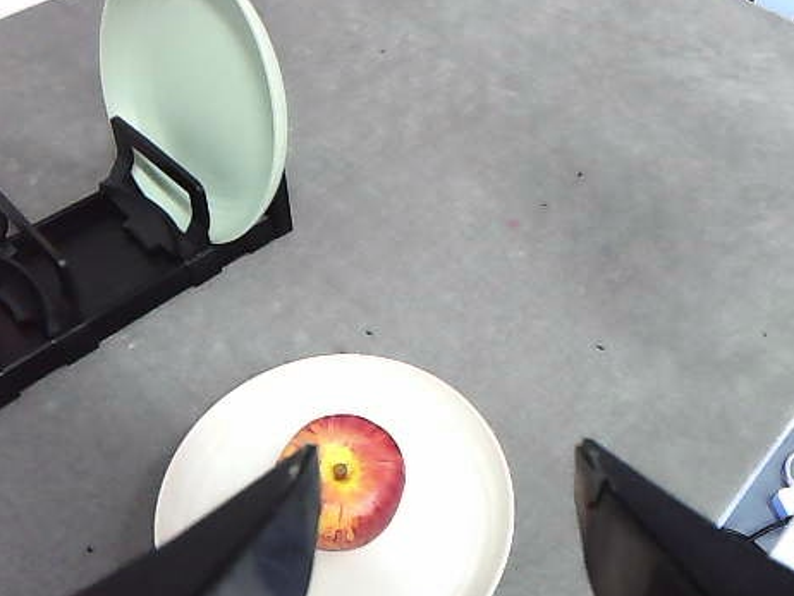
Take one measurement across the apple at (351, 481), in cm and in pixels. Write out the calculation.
Actual span ≈ 7.6 cm
Opposite edges: (324, 415), (374, 536)
Apparent span = √((374 - 324)² + (536 - 415)²) = 131 px
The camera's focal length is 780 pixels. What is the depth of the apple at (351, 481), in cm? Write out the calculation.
Distance = focal length · actual span / apparent span = 780 · 7.6 / 131 = 45.3 cm
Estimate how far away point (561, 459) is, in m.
0.499
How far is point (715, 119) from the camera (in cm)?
73.4
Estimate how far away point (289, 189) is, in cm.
64.0
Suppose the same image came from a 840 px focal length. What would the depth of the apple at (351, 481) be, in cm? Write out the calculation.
Distance = focal length · actual span / apparent span = 840 · 7.6 / 131 = 48.7 cm
